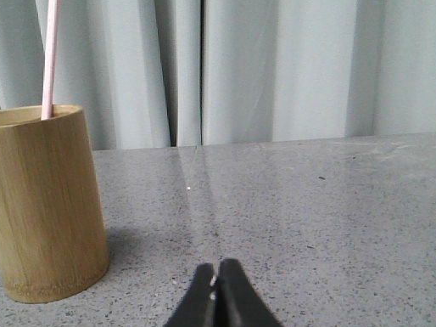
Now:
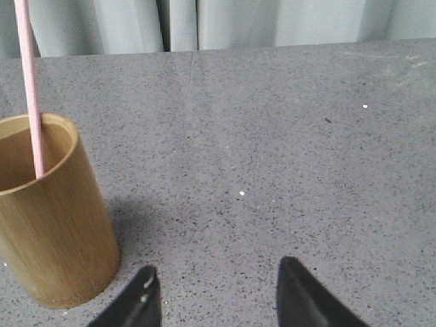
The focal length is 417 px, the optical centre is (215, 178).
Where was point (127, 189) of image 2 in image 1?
[124, 222]
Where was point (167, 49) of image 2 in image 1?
[174, 145]
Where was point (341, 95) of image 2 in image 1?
[333, 164]
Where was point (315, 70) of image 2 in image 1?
[308, 151]
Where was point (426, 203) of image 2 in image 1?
[425, 223]
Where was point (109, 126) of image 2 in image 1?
[113, 187]
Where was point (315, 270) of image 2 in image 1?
[314, 270]
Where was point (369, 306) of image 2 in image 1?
[375, 293]
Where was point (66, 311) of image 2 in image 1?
[43, 304]
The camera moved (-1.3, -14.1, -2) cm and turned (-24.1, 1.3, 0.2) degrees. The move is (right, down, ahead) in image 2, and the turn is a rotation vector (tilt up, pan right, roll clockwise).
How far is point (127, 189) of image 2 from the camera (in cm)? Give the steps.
In image 1: (124, 222)
Lens distortion: small
With the camera's turn undone = (124, 222) rotated by (24.1, -1.3, -0.2) degrees = (109, 42)
Parallax in y = 42 - 189 = -147 px
Pixels from centre = 42 - 178 = -136 px
Depth = (focal length * move down - pixels from centre * move ahead) / parallax = (417 * (-14.1) - (-136) * (-2)) / (-147) = (-5879.7 - 272) / (-147) = -6151.7 / (-147) = 41.8 cm
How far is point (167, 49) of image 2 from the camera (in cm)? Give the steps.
In image 1: (174, 145)
Lens distortion: small
With the camera's turn undone = (174, 145) rotated by (24.1, -1.3, -0.2) degrees = (158, -50)
Parallax in y = -50 - 49 = -99 px
Pixels from centre = -50 - 178 = -228 px
Depth = (focal length * move down - pixels from centre * move ahead) / parallax = (417 * (-14.1) - (-228) * (-2)) / (-99) = (-5879.7 - 456) / (-99) = -6335.7 / (-99) = 64.0 cm
